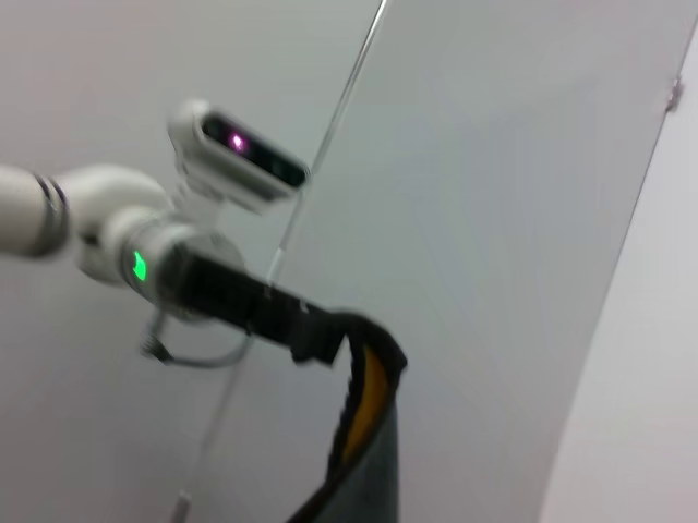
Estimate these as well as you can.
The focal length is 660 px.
What's the camera's distance to the point at (599, 220) in inches? Digits only. -> 29.3
Determine whether the point at (109, 496) or the point at (434, 157) is closer to the camera. -> point at (109, 496)
How far is the point at (505, 160) from where the picture was taken in inches? Digits only. -> 28.3
Tell me the distance from the viewpoint to the point at (199, 390). (Unit: inches) Digits only. -> 25.3
The point at (484, 122) is how far from the camera in inches? Digits only. -> 28.1
What's the distance from my viewpoint to the point at (390, 47) in inches? Digits only. -> 27.6
how far apart the point at (199, 390) and the point at (505, 160)
(Unit: inches) Digits only. -> 15.7
